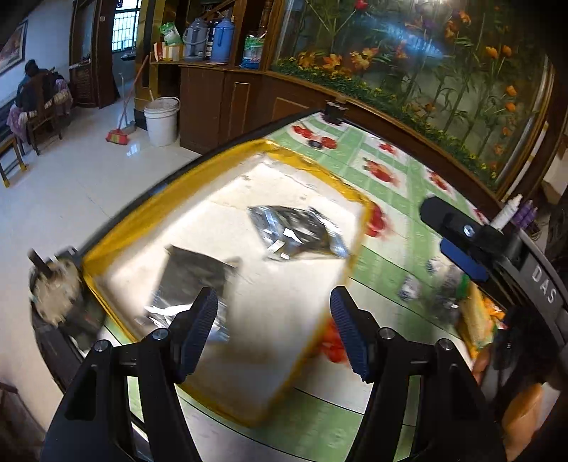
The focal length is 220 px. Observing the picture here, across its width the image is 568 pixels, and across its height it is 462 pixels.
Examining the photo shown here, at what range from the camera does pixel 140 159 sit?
147.2 centimetres

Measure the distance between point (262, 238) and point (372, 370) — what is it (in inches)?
7.58

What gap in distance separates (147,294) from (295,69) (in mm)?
1450

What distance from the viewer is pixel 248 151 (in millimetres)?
287

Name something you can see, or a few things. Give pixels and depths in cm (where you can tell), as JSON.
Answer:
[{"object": "shallow yellow-rimmed tray", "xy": [170, 199], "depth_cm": 20.7}, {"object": "green fruit-patterned tablecloth", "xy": [383, 270], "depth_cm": 25.0}, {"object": "white bucket", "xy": [162, 121], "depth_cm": 145.4}, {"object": "flower mural", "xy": [408, 64]}]

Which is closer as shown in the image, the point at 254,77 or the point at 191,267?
the point at 191,267

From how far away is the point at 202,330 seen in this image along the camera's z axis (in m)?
0.087

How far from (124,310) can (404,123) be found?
4.740 feet

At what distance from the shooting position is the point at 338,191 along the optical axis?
0.297 m

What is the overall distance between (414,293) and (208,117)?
1581 millimetres

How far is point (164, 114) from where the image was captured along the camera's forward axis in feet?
4.657

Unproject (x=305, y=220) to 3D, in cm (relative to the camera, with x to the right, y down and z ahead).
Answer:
(3.6, -1.4, 24.2)

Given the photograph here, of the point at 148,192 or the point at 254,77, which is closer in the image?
the point at 148,192

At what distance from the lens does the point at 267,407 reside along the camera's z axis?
0.374 ft

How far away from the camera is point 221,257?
0.215 meters

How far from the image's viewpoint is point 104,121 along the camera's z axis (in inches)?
73.21

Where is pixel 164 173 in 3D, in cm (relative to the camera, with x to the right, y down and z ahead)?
(-78.6, -43.3, 141.0)

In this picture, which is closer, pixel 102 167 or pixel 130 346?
pixel 130 346
